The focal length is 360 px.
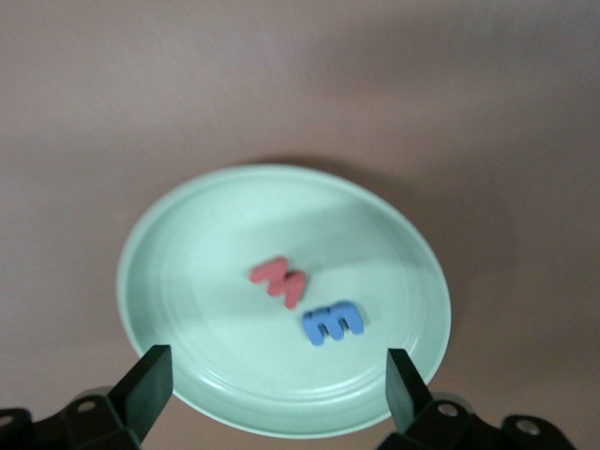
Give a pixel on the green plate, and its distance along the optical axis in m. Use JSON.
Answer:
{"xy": [187, 280], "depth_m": 0.238}

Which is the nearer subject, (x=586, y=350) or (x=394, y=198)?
(x=394, y=198)

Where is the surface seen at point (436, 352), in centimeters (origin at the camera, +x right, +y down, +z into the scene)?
(8.1, 7.5, 21.9)

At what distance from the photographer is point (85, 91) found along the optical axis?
199 millimetres

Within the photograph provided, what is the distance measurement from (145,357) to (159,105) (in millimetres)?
133

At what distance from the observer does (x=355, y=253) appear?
8.55 inches

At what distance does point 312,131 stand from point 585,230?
0.165 metres

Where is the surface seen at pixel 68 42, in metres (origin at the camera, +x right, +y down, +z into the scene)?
(-0.123, -0.098, 0.189)

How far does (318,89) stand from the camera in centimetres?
18.7

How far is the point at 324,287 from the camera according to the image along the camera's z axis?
231 mm

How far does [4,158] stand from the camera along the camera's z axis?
0.722 feet

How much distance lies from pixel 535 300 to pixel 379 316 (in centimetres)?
9.9

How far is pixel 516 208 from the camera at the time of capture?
0.204m

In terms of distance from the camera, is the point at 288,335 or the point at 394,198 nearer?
the point at 394,198

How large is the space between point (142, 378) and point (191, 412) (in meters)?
0.211

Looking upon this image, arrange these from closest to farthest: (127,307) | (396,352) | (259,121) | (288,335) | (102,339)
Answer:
(396,352) < (259,121) < (127,307) < (288,335) < (102,339)

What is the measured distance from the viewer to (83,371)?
0.959ft

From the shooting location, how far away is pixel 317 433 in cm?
25.9
